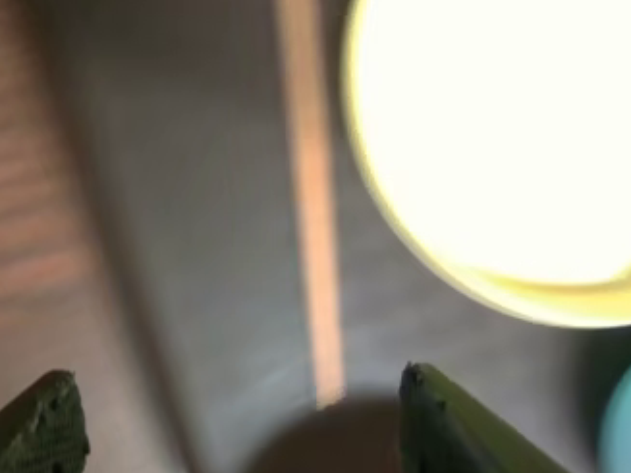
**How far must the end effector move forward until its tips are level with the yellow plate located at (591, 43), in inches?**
7.1

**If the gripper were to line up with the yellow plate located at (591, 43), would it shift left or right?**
right

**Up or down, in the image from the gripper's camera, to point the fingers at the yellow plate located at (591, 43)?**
up

